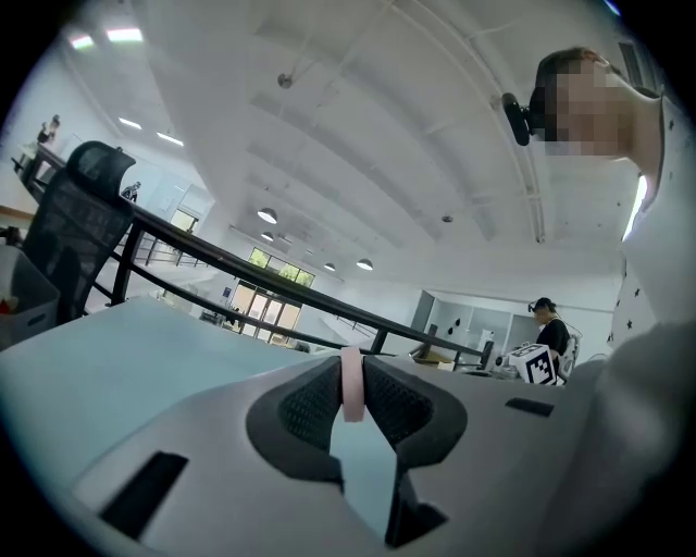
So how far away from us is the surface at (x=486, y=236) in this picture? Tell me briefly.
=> The depth is 3.02 m.
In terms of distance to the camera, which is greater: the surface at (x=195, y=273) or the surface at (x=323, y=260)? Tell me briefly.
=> The surface at (x=323, y=260), I'd say.
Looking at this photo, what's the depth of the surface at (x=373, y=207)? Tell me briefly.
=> Roughly 4.17 m from the viewpoint.
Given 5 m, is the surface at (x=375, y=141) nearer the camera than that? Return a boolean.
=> true
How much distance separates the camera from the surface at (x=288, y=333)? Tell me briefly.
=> Depth: 0.76 m.
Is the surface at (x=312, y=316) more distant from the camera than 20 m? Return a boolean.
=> false
